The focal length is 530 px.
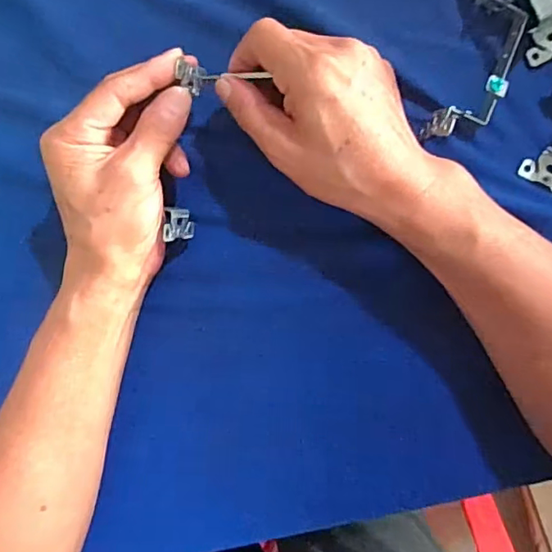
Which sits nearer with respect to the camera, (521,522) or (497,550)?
(497,550)

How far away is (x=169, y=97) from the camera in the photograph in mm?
300

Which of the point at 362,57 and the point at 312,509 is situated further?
the point at 312,509

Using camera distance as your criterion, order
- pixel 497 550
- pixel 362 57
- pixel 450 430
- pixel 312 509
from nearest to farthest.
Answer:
pixel 362 57 < pixel 450 430 < pixel 312 509 < pixel 497 550

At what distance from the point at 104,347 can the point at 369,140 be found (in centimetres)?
19.3

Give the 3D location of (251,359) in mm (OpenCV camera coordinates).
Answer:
(-18, 57, 371)

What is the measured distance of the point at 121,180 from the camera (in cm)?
28.2

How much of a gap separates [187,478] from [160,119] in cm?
23.9

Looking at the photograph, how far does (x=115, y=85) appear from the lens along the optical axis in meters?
0.282

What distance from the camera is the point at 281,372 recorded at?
373mm

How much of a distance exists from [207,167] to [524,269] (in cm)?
19.6

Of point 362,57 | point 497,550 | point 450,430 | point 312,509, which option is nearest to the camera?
point 362,57

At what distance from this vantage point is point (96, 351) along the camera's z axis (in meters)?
0.313

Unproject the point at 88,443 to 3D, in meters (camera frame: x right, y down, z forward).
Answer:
(-0.115, 0.102, 0.326)

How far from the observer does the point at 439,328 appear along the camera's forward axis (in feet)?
1.086

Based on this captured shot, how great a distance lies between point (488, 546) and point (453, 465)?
17.30 inches

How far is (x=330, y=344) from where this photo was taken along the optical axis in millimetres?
364

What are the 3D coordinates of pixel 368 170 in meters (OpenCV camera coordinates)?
(0.048, -0.056, 0.281)

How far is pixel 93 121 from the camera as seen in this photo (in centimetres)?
28.5

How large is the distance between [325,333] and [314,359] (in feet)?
0.066

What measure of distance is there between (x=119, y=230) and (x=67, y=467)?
0.145m

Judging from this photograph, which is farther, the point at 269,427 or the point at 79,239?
the point at 269,427

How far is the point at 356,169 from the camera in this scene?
0.281 metres
